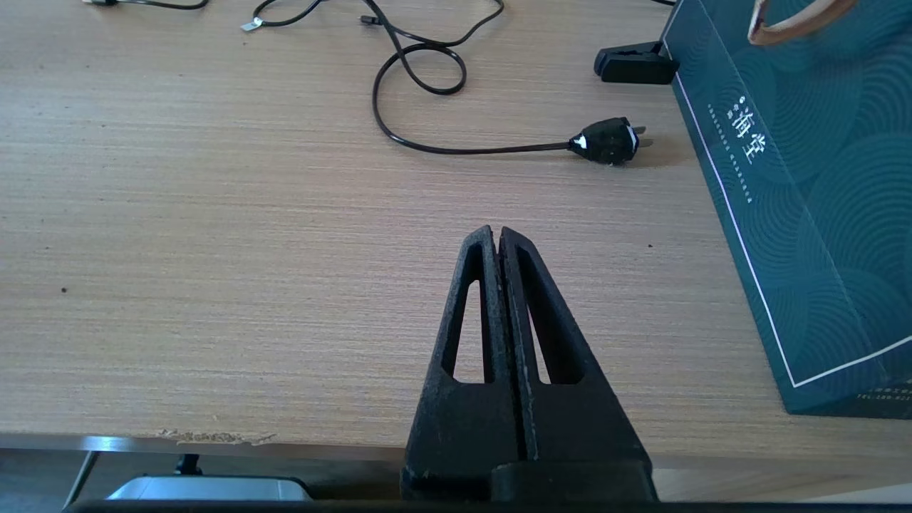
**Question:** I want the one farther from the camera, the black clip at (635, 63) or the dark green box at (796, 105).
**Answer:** black clip

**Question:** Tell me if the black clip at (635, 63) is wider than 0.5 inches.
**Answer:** Yes.

